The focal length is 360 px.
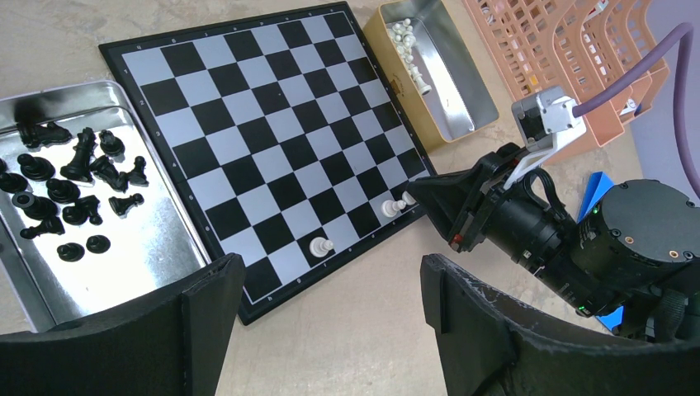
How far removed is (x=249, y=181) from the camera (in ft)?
1.125

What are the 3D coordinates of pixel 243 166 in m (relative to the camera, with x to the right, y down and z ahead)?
(-0.108, -0.034, 0.343)

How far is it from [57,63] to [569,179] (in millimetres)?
690

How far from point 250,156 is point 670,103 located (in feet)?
2.706

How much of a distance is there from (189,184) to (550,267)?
1.032 ft

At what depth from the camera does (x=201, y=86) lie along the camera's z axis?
0.342 metres

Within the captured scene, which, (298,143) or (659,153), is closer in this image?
(298,143)

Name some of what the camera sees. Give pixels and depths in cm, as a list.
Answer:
- silver tray (165, 239): 31.3 cm
- gold-sided tin (462, 99): 51.0 cm

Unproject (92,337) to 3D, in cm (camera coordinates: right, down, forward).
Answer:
(-4.6, 2.4, 6.2)

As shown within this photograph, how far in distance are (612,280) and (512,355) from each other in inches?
8.62

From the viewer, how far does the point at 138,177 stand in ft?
1.016

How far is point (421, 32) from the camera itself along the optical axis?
1.662 ft

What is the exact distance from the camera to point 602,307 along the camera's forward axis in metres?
0.257

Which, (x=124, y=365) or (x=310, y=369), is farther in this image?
(x=310, y=369)

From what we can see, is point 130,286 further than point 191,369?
Yes

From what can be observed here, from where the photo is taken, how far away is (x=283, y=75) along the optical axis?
0.383 metres

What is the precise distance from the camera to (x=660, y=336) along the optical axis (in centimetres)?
23.9

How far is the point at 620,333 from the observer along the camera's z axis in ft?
0.882
